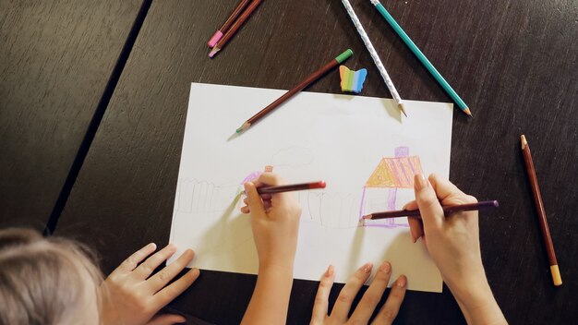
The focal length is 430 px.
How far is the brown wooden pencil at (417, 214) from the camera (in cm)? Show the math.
Edges: (362, 218), (499, 203)
Actual size parallel to the image plane ≈ 18.6 cm
Size in pixels = sqrt((499 - 362)^2 + (218 - 203)^2) = 138 px
Depth = focal length * actual size / size in pixels = 430 * 18.6 / 138 = 58.0 cm
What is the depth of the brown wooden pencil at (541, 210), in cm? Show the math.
Edges: (521, 134), (559, 286)
Actual size parallel to the image plane ≈ 22.4 cm
Size in pixels = sqrt((559 - 521)^2 + (286 - 134)^2) = 157 px
Depth = focal length * actual size / size in pixels = 430 * 22.4 / 157 = 61.4 cm
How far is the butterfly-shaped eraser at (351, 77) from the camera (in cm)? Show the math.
Edges: (339, 72), (367, 72)
Actual size parallel to the image plane ≈ 4.4 cm
Size in pixels = 367 - 339 = 28 px
Depth = focal length * actual size / size in pixels = 430 * 4.4 / 28 = 67.6 cm
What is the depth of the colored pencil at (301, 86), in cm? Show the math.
Edges: (236, 132), (352, 51)
Actual size parallel to the image plane ≈ 22.0 cm
Size in pixels = sqrt((352 - 236)^2 + (132 - 51)^2) = 141 px
Depth = focal length * actual size / size in pixels = 430 * 22.0 / 141 = 67.1 cm
